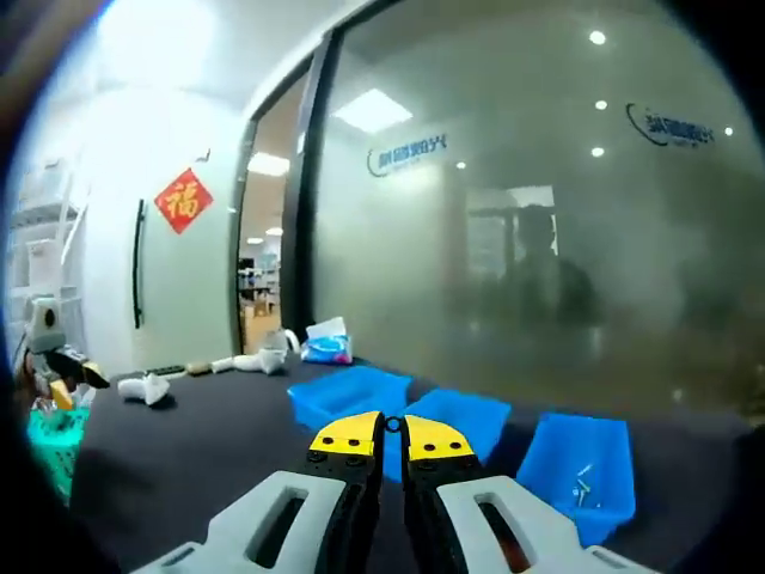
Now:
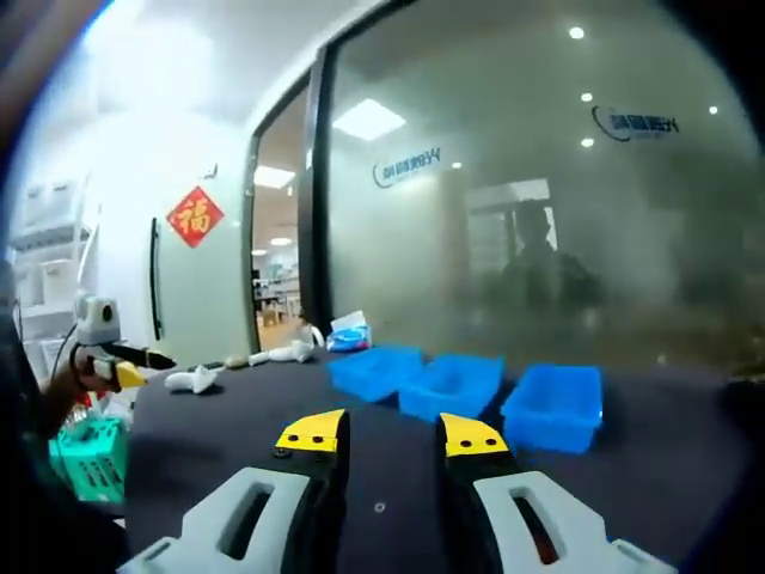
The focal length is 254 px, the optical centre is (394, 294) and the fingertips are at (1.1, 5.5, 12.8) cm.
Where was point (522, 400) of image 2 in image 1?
[536, 460]
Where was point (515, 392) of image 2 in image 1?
[530, 452]
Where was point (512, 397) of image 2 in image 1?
[526, 459]
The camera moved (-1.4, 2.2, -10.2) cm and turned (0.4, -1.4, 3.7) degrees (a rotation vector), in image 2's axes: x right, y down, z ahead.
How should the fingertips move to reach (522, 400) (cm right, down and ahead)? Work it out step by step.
Same point in image 1: (536, 460)
Lens distortion: too large to triangulate
Depth ≈ 28.7 cm
Right of the camera ≈ 17.1 cm
Down from the camera ≈ 14.1 cm
Offset = (right, down, depth) - fingertips = (17.1, 14.1, 28.7) - (1.1, 5.5, 12.8) = (16.0, 8.6, 15.9) cm
Is that point where the fingertips would close? no
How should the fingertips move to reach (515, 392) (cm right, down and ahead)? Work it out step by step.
Same point in image 1: (530, 452)
Lens distortion: too large to triangulate
Depth ≈ 28.6 cm
Right of the camera ≈ 15.7 cm
Down from the camera ≈ 12.8 cm
Offset = (right, down, depth) - fingertips = (15.7, 12.8, 28.6) - (1.1, 5.5, 12.8) = (14.6, 7.3, 15.8) cm
Is that point where the fingertips would close? no
